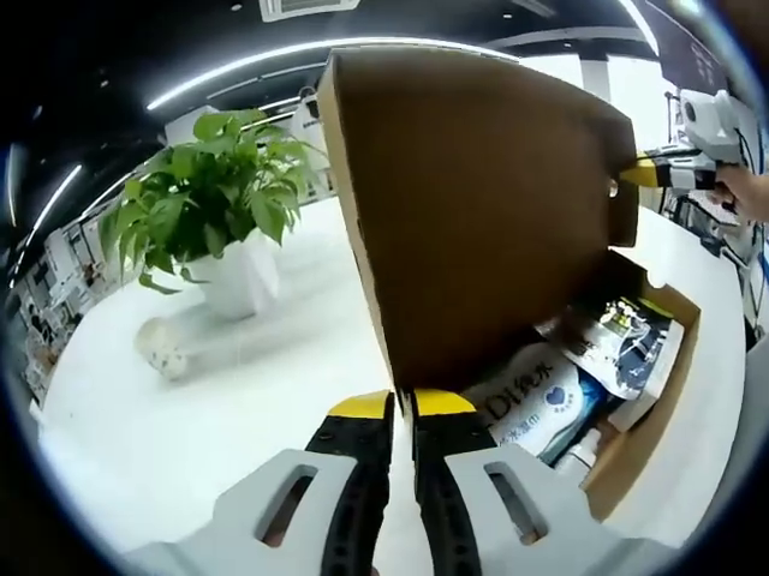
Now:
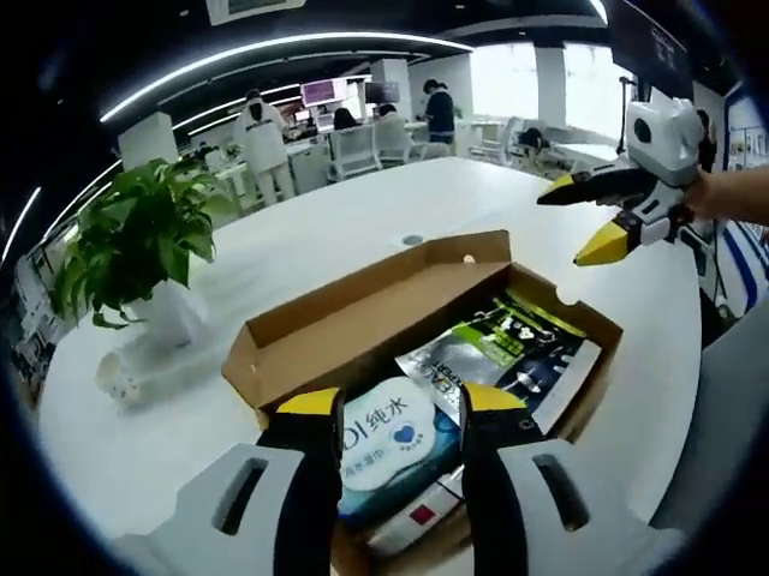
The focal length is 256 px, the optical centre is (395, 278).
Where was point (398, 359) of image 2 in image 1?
[536, 326]
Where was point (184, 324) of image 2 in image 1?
[251, 294]
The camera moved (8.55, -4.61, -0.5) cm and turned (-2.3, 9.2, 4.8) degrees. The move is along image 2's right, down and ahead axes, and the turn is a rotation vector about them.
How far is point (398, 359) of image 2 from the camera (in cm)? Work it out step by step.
Same point in image 1: (536, 326)
Lens distortion: too large to triangulate
Depth ≈ 21.1 cm
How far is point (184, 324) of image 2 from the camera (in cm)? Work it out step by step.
Same point in image 1: (251, 294)
Lens distortion: too large to triangulate
Depth ≈ 31.4 cm
